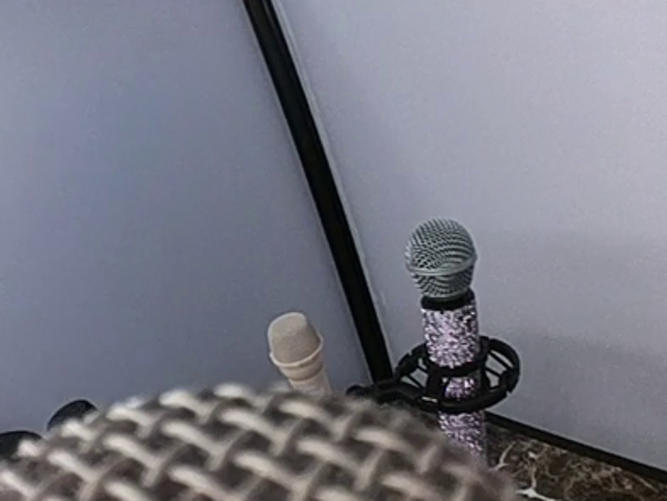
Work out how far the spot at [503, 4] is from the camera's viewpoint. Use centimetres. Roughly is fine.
55
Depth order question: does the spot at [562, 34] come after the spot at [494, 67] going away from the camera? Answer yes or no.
no
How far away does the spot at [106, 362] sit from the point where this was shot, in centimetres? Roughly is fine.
73
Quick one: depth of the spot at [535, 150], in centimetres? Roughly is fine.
61
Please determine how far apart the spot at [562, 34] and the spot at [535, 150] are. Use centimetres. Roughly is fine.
13
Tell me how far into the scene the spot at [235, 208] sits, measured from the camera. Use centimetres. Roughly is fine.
84
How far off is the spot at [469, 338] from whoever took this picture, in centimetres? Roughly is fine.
42
